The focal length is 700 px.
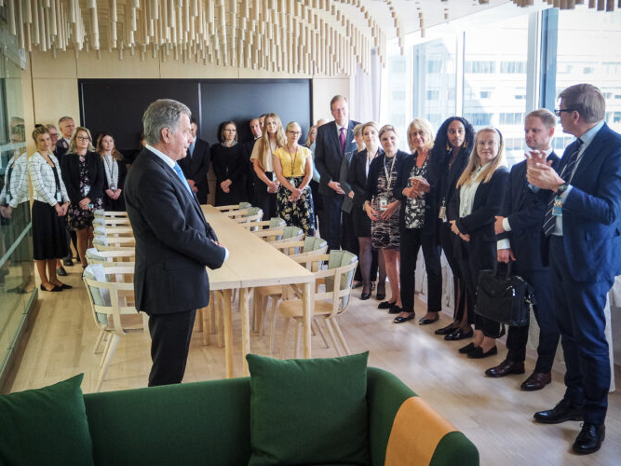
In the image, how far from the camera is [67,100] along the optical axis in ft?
37.8

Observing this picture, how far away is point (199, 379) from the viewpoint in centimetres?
557

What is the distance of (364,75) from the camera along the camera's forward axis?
11415mm

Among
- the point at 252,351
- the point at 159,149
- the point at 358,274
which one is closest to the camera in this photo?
the point at 159,149

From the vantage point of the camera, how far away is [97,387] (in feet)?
17.5

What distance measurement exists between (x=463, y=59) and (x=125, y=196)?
6.12 meters

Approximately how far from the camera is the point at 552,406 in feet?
16.3

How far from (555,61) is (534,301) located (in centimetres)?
307

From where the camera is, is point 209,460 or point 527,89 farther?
point 527,89

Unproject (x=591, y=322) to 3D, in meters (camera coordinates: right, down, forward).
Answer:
(1.73, 0.55, 4.30)

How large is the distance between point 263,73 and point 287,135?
3.40m

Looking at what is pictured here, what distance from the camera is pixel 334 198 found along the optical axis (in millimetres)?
8969

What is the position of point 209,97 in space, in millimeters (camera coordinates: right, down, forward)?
(-1743, -2348, 12124)

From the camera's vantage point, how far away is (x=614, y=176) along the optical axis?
410 centimetres

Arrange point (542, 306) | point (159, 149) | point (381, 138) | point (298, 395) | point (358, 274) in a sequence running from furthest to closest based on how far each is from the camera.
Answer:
point (358, 274) > point (381, 138) > point (542, 306) > point (159, 149) > point (298, 395)

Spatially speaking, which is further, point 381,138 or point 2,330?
point 381,138

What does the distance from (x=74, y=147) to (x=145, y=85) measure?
2452 mm

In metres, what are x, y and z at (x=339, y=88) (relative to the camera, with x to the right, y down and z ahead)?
(0.52, -2.61, 12.63)

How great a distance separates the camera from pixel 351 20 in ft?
27.6

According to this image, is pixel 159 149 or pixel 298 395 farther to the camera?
pixel 159 149

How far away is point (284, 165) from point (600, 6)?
18.4ft

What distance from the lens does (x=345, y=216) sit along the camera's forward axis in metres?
8.78

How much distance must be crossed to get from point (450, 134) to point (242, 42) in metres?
3.78
